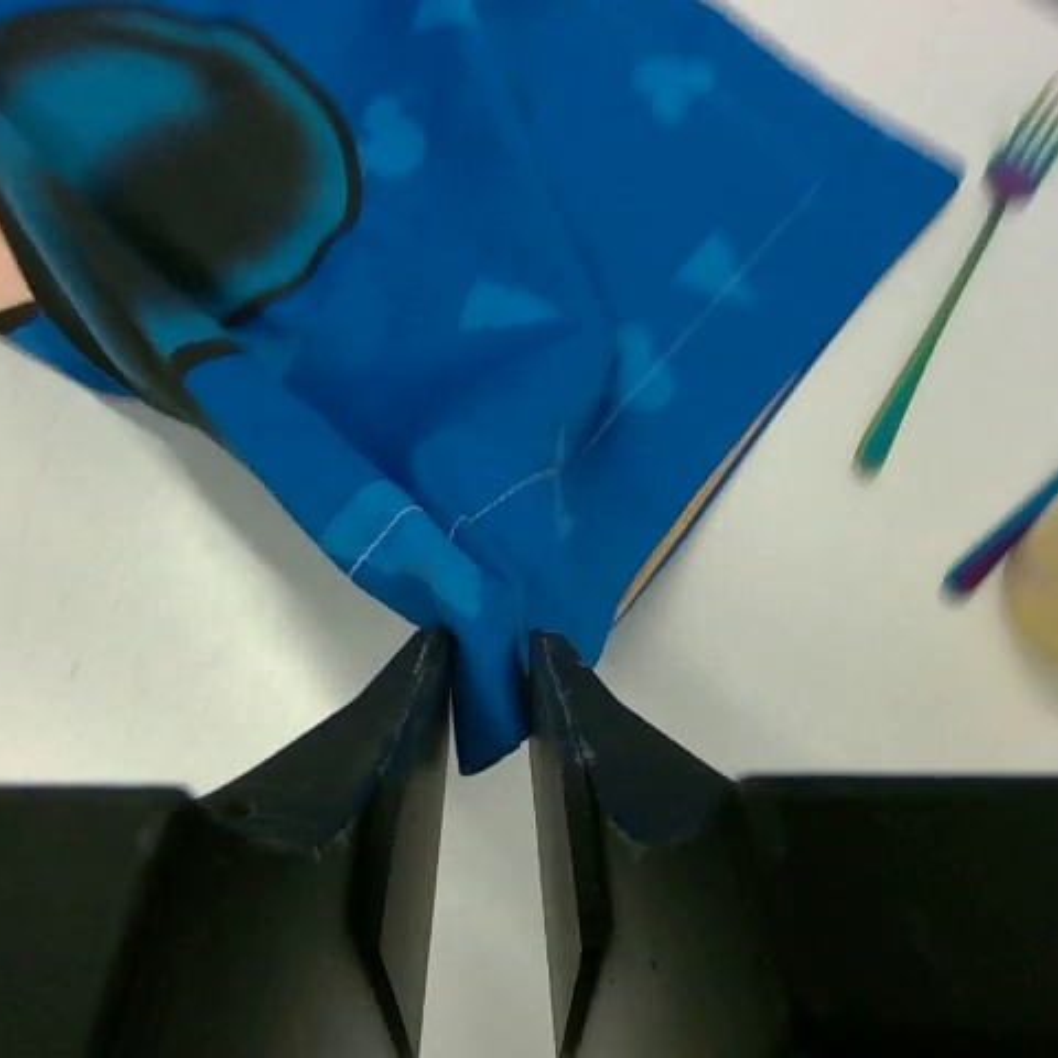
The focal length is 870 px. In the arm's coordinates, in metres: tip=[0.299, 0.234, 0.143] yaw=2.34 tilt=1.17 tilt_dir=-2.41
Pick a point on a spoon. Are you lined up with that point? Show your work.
Spoon: pixel (966, 574)
Going straight down, the gripper lands at: (486, 646)
Offset right in the image ≈ 0.186 m
Offset up in the image ≈ 0.055 m
Image right, in the arm's axes = (cos(yaw), sin(yaw)) = (cos(2.34), sin(2.34)) = (-0.696, 0.718)
Image up, in the arm's axes = (-sin(yaw), cos(yaw)) = (-0.718, -0.696)
Move = offset right * image right + offset up * image up = 0.186 * (-0.696, 0.718) + 0.055 * (-0.718, -0.696) = (-0.169, 0.095) m
New position = tip + move = (0.299, 0.234) + (-0.169, 0.095) = (0.130, 0.329) m
Distance to move = sqrt((-0.169)^2 + 0.095^2) = 0.194 m
Lined up (within 0.02 m)? 0.194 >= 0.02, so no
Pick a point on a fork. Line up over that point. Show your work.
Fork: pixel (1026, 159)
Going straight down, the gripper lands at: (486, 646)
Offset right in the image ≈ 0.245 m
Offset up in the image ≈ 0.242 m
Image right, in the arm's axes = (cos(yaw), sin(yaw)) = (cos(2.34), sin(2.34)) = (-0.696, 0.718)
Image up, in the arm's axes = (-sin(yaw), cos(yaw)) = (-0.718, -0.696)
Move = offset right * image right + offset up * image up = 0.245 * (-0.696, 0.718) + 0.242 * (-0.718, -0.696) = (-0.344, 0.007) m
New position = tip + move = (0.299, 0.234) + (-0.344, 0.007) = (-0.045, 0.241) m
Distance to move = sqrt((-0.344)^2 + 0.007^2) = 0.344 m
Already lined up (within 0.02 m)? 0.344 >= 0.02, so no
